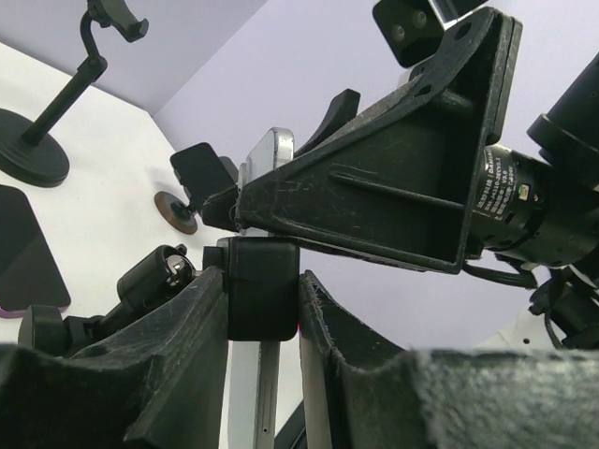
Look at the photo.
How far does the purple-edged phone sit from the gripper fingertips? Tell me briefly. Measured at the fingertips, my distance to the purple-edged phone is 30.1 centimetres.
